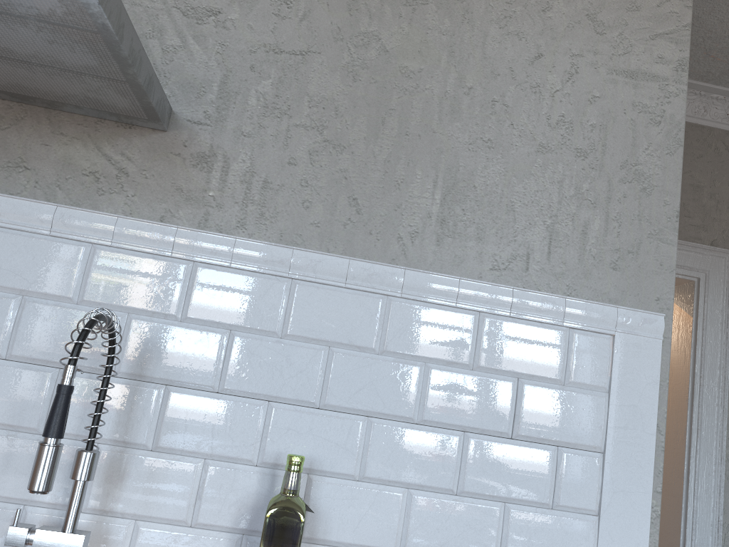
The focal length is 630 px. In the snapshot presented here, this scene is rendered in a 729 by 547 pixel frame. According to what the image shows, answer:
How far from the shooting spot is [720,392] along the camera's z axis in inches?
135

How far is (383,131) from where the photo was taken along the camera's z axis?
1.36m

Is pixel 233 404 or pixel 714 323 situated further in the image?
pixel 714 323

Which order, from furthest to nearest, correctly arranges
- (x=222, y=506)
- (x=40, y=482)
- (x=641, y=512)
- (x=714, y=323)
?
1. (x=714, y=323)
2. (x=641, y=512)
3. (x=222, y=506)
4. (x=40, y=482)

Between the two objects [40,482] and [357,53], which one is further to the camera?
[357,53]

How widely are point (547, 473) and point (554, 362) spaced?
0.21 metres

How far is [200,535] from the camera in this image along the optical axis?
1.13 metres

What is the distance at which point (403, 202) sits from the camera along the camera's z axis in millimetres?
1335

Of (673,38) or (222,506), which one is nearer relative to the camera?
(222,506)

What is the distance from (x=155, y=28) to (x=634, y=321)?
1.18 m

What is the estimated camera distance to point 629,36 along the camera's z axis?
1487 millimetres

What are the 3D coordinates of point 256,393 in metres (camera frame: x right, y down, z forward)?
(-0.25, 0.22, 1.18)

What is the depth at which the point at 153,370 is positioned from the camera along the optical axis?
3.82 ft

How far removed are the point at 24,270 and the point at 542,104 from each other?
112 centimetres

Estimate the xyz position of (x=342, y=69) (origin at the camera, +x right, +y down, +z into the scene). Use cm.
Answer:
(-11, -44, 137)

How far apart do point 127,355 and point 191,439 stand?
194mm

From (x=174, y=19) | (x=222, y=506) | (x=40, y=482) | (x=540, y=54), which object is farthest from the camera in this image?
(x=540, y=54)

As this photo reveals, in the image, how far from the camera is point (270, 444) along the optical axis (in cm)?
117

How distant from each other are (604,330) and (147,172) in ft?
3.24

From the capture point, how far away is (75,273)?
1178 mm

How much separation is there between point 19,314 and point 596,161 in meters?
1.22

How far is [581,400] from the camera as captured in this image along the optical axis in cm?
126

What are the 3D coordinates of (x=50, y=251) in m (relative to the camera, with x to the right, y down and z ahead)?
(-0.64, -0.04, 1.18)
